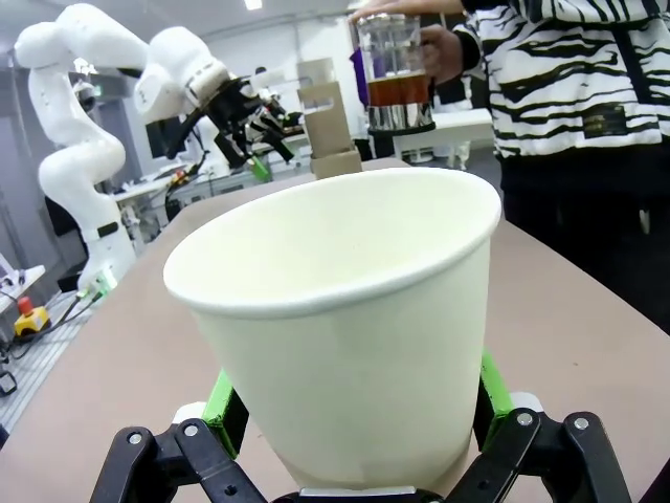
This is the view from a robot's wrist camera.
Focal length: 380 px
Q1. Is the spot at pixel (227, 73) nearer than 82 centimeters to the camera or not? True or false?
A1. True.

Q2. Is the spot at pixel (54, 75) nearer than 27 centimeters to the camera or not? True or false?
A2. False.

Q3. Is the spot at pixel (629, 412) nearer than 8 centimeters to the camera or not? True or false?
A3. False.

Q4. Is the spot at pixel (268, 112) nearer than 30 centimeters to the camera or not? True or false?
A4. False.

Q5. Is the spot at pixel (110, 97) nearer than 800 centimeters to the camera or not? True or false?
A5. True.

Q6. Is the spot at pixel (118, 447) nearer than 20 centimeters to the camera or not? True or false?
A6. True.

